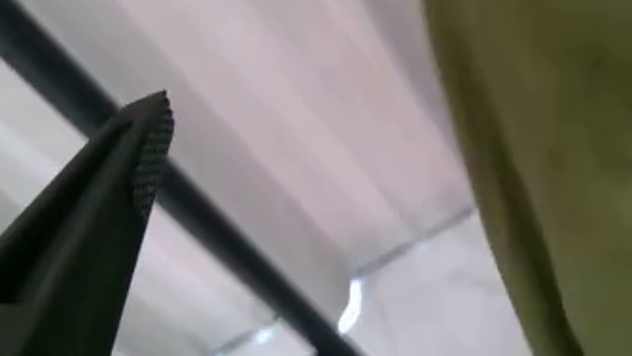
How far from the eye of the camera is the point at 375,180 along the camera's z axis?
1.31m

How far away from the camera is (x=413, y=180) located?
1319 millimetres

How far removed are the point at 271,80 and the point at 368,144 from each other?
250 mm

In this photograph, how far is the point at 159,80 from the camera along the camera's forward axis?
105.0 cm

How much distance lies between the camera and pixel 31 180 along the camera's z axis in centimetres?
114.6

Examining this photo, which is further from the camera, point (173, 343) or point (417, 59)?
point (173, 343)

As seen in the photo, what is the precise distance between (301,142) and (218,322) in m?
0.53

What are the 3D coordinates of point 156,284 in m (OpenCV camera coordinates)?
(-0.348, 0.230, 1.380)

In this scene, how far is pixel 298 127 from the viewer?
3.915ft

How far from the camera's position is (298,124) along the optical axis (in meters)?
1.19

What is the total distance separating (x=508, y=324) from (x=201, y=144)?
0.68m

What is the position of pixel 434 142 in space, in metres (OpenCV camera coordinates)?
(0.241, -0.072, 1.245)

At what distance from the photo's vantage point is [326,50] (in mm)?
1082

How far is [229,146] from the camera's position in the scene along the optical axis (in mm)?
1174

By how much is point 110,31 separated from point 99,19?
26 mm

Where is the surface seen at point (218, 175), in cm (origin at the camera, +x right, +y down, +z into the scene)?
(-17.9, -0.7, 114.3)

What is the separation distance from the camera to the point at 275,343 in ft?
4.83

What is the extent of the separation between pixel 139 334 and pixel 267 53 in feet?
2.32

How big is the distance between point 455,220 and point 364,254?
0.22 metres
